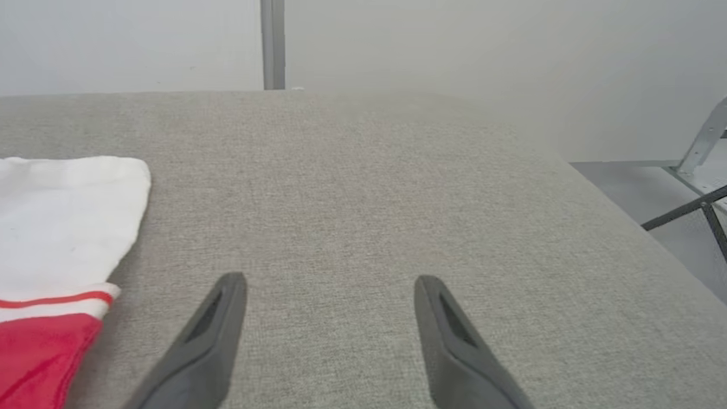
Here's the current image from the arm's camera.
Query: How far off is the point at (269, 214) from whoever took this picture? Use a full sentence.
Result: Along the camera's viewing axis, the point at (269, 214) is 24.3 cm out.
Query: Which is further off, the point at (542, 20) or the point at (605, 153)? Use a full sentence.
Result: In terms of distance to the camera, between the point at (542, 20) and the point at (605, 153) the larger belongs to the point at (605, 153).
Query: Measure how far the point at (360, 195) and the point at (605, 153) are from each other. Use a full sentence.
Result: The segment joining the point at (360, 195) and the point at (605, 153) has a length of 87.9 cm.
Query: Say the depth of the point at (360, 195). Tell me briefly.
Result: The depth of the point at (360, 195) is 27.4 cm.
